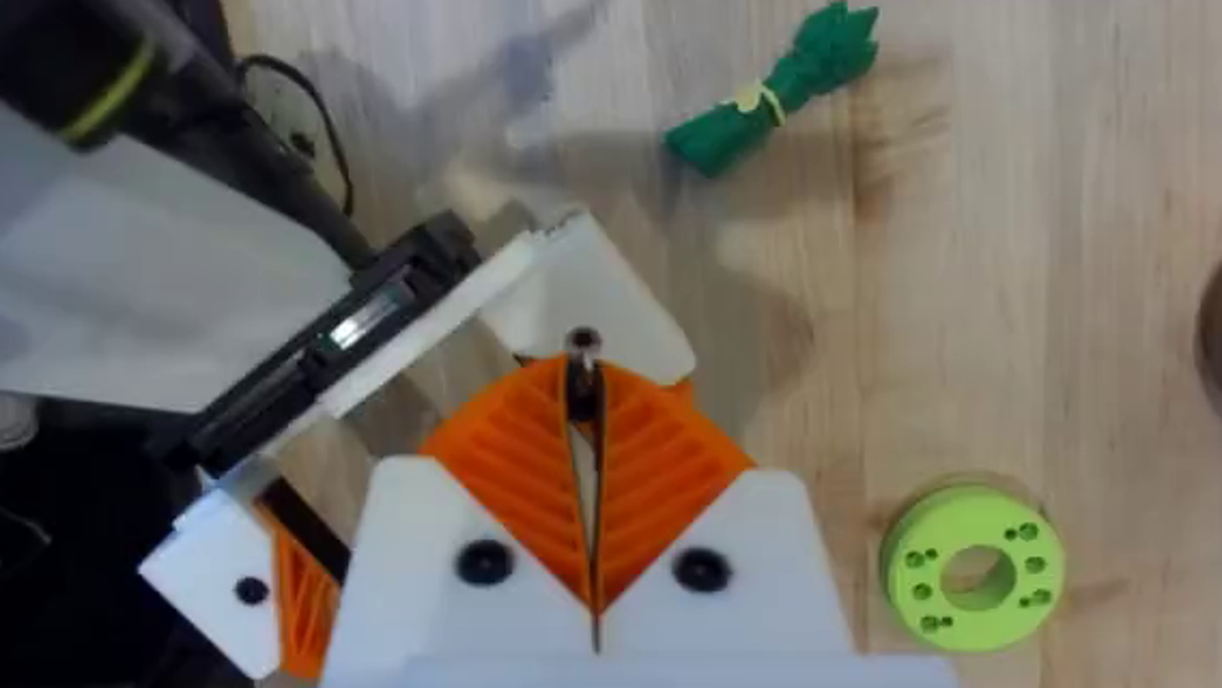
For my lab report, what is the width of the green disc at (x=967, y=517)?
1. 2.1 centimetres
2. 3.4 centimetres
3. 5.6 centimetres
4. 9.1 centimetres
4
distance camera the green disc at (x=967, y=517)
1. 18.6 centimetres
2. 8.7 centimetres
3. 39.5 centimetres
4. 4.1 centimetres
3
